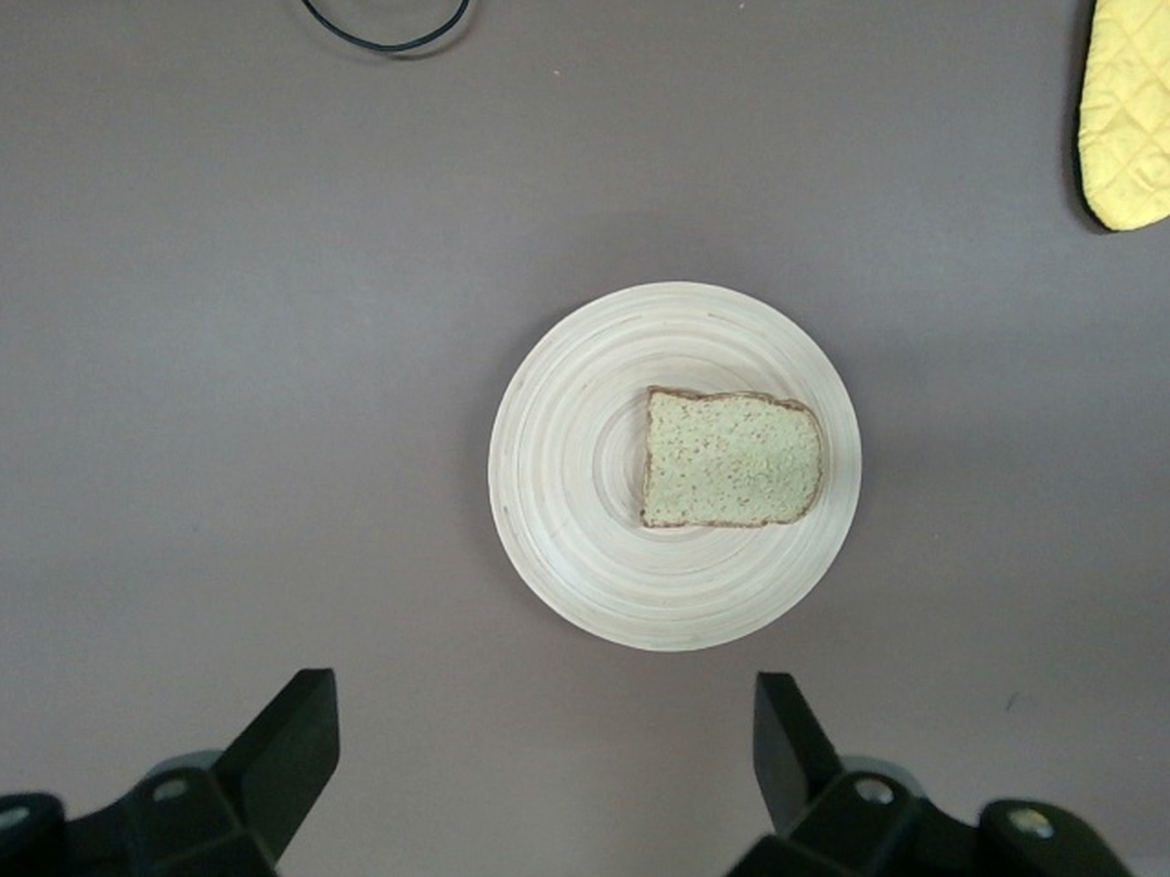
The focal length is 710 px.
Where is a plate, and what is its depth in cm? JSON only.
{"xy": [680, 589], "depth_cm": 60.4}
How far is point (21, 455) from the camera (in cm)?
59.9
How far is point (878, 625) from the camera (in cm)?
63.8
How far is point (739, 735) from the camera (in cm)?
65.1
